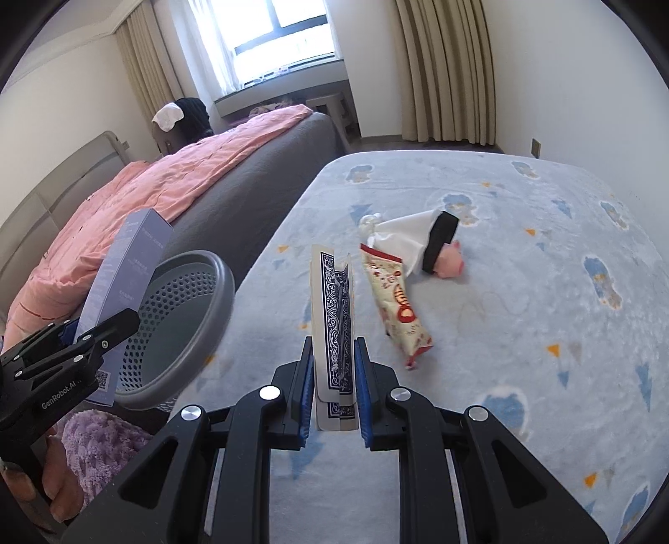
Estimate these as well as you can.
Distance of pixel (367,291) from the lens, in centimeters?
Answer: 26.0
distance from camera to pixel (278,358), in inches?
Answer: 8.9
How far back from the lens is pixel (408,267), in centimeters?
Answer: 25.2
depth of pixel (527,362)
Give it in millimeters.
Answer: 164
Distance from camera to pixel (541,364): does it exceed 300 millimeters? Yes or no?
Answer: No.
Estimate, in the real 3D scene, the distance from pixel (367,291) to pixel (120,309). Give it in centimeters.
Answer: 22.3
